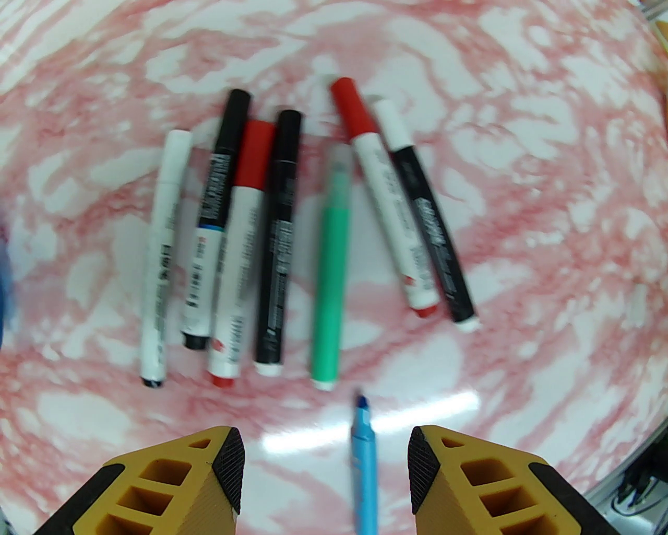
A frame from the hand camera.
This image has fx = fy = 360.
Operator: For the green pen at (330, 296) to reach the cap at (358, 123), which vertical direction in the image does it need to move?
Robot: up
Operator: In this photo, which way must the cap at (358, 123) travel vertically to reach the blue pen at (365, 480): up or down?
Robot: down
